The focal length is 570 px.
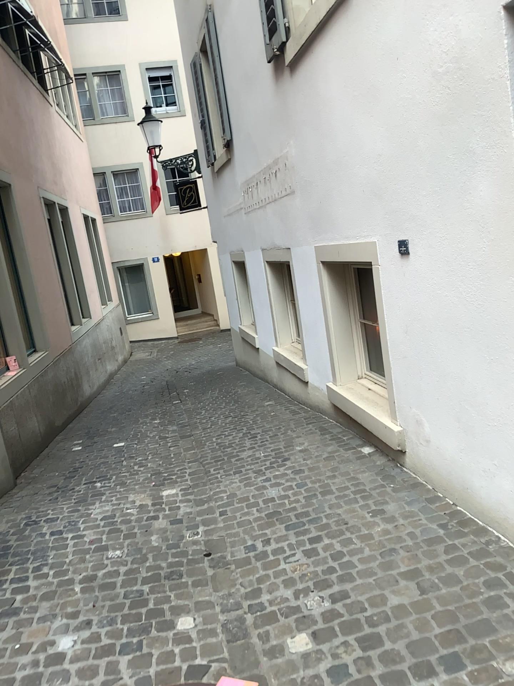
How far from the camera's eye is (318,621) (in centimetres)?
231

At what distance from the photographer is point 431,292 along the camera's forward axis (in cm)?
286

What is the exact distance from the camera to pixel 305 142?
427cm

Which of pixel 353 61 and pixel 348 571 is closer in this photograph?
pixel 348 571

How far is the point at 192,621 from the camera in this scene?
2459 millimetres

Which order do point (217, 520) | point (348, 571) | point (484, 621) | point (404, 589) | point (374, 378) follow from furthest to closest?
point (374, 378) > point (217, 520) > point (348, 571) > point (404, 589) > point (484, 621)

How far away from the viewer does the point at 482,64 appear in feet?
6.95

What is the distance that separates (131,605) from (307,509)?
1131 mm

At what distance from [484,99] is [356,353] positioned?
2.63 metres

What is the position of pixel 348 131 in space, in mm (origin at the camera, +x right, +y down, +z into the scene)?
(554, -1224, 3434)

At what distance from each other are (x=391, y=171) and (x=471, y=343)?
1.03m

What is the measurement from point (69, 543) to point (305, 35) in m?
3.54

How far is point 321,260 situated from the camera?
4.79 meters

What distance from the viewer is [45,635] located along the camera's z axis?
2.47m

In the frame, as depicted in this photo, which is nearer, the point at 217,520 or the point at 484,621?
the point at 484,621

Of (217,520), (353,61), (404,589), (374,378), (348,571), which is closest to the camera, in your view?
(404,589)

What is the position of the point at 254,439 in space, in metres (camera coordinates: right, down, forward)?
(-0.01, 0.90, 4.97)

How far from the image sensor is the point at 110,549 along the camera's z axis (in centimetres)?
319

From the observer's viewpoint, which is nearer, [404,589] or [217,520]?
[404,589]

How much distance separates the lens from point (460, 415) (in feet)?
9.16

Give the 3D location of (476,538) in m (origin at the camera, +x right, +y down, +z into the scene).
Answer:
(1.02, 0.93, 2.63)

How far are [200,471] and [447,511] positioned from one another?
6.49ft

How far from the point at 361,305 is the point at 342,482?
145 cm
